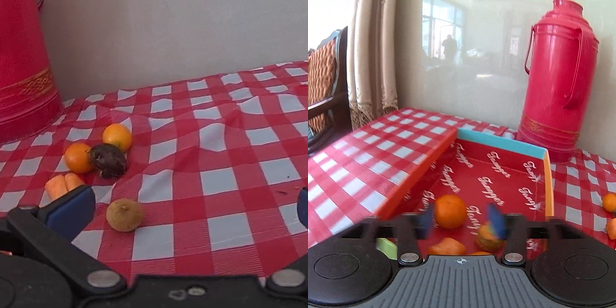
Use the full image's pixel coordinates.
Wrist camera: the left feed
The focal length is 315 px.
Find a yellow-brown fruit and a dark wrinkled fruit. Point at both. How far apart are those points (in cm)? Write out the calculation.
Yellow-brown fruit: at (125, 214), depth ~ 21.3 cm
Dark wrinkled fruit: at (108, 160), depth ~ 27.9 cm
Offset in the image plane ~ 4.2 cm
Depth offset = 27.9 - 21.3 = 6.6 cm
Total distance = sqrt(offset in the image plane**2 + depth offset**2) = sqrt(4.2**2 + 6.6**2) = 7.8 cm
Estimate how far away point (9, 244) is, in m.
0.075
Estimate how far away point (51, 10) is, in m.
0.462
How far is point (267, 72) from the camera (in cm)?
50.7
